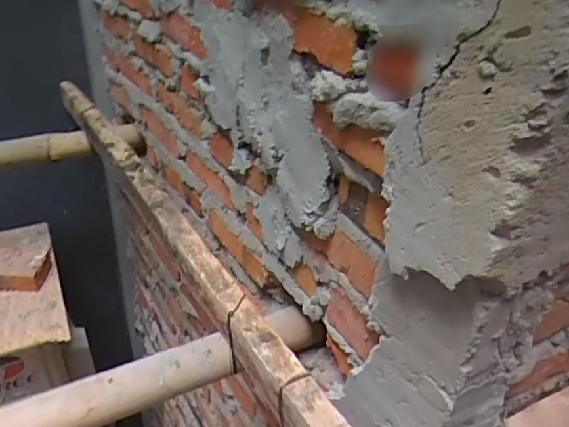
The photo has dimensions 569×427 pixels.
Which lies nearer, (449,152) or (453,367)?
(449,152)

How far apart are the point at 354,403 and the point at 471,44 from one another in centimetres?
42.2

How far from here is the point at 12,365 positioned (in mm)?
1033

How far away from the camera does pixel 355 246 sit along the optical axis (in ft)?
1.763

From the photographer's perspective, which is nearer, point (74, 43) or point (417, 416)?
point (417, 416)

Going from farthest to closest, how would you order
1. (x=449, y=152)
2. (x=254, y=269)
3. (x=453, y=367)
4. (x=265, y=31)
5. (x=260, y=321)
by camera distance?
(x=254, y=269) → (x=260, y=321) → (x=265, y=31) → (x=453, y=367) → (x=449, y=152)

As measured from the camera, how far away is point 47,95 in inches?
44.98

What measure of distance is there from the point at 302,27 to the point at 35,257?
34.24 inches

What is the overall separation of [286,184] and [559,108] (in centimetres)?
34.5

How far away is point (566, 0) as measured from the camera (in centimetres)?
26.9

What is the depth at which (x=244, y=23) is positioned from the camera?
0.597 metres

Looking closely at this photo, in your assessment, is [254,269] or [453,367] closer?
[453,367]

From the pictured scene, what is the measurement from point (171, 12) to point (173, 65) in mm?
90

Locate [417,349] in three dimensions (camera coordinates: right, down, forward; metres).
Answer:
(0.124, 0.127, 0.468)

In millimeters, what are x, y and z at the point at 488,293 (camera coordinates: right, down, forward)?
(158, 62, 391)

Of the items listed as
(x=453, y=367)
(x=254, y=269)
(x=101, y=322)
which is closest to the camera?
(x=453, y=367)

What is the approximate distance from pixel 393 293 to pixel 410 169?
0.133 metres

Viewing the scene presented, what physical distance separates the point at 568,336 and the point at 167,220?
0.542 meters

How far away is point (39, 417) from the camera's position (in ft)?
1.848

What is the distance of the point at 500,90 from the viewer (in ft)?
1.035

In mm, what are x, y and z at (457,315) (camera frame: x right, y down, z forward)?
(139, 82, 405)

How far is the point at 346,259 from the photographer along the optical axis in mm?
557

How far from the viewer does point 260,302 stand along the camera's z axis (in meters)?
0.788
